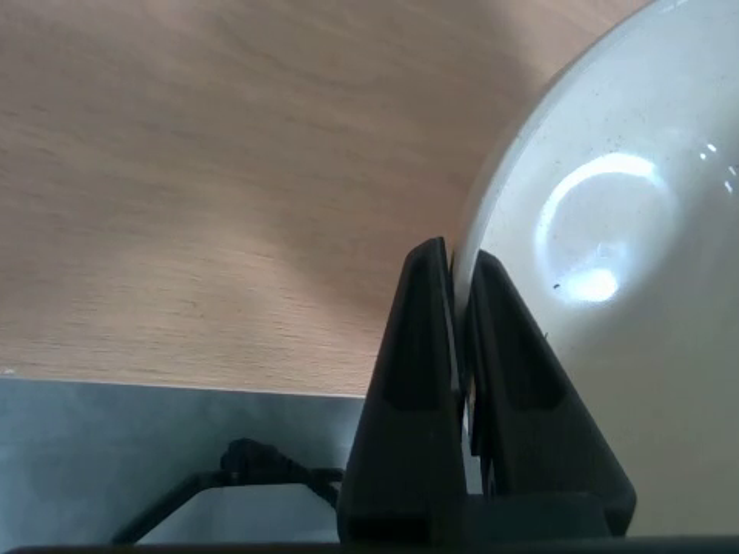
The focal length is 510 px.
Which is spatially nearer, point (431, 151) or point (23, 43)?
point (23, 43)

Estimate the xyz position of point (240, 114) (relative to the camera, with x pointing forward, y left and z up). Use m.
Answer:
(0.159, 0.039, 0.050)

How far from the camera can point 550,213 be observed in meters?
0.15

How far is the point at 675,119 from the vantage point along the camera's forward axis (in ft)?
0.46

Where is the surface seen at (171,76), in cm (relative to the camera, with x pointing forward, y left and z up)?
(15.2, 5.7, 5.9)

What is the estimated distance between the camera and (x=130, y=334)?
0.464 ft

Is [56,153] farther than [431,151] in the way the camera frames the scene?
No

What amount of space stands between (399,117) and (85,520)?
89.5 centimetres

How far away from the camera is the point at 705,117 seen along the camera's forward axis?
5.52 inches

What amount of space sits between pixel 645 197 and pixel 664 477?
89 millimetres

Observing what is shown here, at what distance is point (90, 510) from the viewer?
81.9 cm

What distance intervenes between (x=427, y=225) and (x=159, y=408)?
799 millimetres

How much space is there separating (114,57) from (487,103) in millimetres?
132

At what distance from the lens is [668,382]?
0.16 metres

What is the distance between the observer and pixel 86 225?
14.0cm

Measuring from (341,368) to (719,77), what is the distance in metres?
0.14

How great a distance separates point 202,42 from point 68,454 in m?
0.84

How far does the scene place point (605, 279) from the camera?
0.538 feet

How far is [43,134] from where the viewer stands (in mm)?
137

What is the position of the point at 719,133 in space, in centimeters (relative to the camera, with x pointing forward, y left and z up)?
(14.4, -10.8, 4.4)
